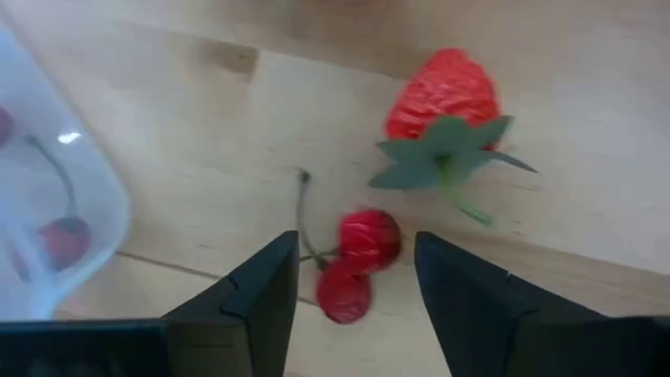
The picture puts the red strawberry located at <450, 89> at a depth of 0.08 m.
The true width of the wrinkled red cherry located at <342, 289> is 0.02 m.
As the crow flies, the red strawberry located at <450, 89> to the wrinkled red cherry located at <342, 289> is 0.07 m.
